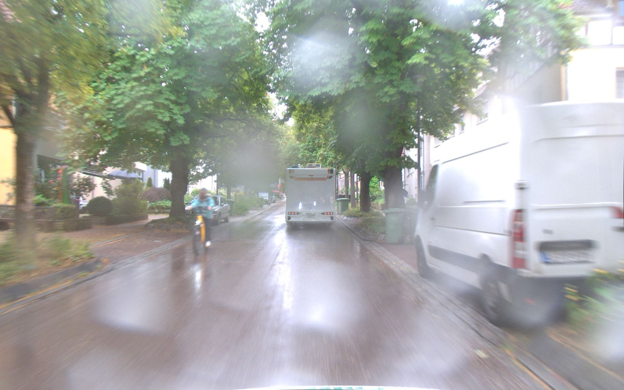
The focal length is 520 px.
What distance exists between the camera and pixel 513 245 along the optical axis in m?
5.73

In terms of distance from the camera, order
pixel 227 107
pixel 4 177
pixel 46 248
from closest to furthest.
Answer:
pixel 46 248 < pixel 4 177 < pixel 227 107

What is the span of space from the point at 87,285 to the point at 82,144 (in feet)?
32.2

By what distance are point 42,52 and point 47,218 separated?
10.2m

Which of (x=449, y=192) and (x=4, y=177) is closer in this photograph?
(x=449, y=192)

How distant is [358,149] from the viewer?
1151 inches

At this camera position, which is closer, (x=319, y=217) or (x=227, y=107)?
(x=319, y=217)

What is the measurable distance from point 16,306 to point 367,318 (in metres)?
4.84

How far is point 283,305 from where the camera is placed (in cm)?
722

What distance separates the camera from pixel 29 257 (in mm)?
8807

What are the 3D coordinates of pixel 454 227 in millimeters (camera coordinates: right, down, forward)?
(2087, 512, 7972)

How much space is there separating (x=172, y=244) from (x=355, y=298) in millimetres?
9502

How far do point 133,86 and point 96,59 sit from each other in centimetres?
466

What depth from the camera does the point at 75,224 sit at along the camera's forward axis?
63.5ft

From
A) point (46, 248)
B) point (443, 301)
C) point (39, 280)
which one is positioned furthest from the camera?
point (46, 248)

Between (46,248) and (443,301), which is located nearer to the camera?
(443,301)

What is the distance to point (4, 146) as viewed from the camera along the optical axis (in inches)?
817

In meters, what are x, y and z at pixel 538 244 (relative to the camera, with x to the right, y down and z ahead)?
(2.36, 0.53, 5.59)

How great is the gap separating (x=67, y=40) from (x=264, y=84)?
14163mm

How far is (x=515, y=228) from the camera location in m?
5.74

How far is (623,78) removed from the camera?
16748mm

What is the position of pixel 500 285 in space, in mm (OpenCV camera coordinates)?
(2232, 1083, 6392)

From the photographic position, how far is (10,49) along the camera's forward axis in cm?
848
